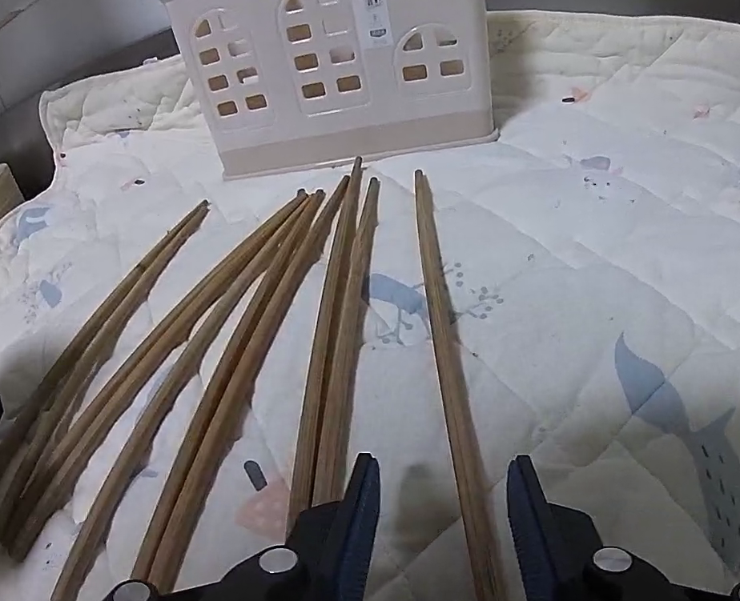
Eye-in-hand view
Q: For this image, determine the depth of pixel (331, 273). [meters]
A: About 0.220 meters.
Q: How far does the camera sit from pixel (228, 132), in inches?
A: 12.3 inches.
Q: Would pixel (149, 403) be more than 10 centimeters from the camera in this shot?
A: yes
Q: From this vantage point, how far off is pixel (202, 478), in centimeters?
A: Pixel (202, 478) sits about 15.6 centimeters away.
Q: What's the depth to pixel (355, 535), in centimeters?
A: About 8.9 centimeters from the camera.
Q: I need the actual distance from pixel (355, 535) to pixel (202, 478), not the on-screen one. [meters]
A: Straight line: 0.088 meters.
